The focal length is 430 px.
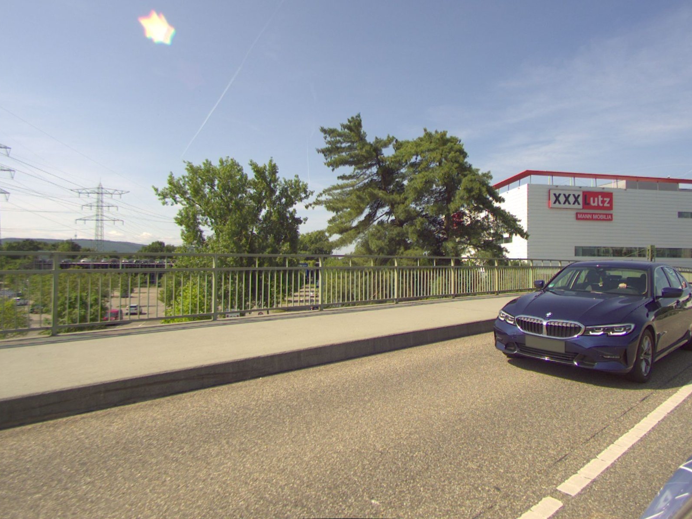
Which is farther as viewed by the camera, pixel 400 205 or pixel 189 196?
pixel 189 196

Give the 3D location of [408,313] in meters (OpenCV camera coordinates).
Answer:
(1.32, 1.10, 9.10)

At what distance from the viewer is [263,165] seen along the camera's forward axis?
1775 inches

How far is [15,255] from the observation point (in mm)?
6160

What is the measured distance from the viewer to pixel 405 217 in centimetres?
2211

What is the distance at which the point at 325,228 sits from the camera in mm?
27273

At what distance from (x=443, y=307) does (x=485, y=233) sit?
1144cm

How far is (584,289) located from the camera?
6291 millimetres

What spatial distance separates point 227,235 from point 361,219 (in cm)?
1919

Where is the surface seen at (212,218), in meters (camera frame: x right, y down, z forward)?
(-14.11, -4.15, 45.46)

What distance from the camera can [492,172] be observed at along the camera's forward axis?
65.6 ft

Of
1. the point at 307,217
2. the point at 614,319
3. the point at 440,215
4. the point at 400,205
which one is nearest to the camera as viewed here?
the point at 614,319

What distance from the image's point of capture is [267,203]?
47428mm

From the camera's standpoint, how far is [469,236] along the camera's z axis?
68.9ft

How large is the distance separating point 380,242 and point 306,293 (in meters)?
12.1

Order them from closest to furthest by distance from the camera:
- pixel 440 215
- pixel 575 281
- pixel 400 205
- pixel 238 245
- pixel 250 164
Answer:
pixel 575 281
pixel 400 205
pixel 440 215
pixel 238 245
pixel 250 164

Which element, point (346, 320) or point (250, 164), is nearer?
point (346, 320)

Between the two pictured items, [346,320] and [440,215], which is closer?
[346,320]

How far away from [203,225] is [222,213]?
596cm

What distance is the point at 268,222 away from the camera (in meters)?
47.0

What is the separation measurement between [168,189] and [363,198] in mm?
30034

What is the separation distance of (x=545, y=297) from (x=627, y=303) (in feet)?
3.17

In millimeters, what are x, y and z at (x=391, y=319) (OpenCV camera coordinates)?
(863, 1106, 8180)
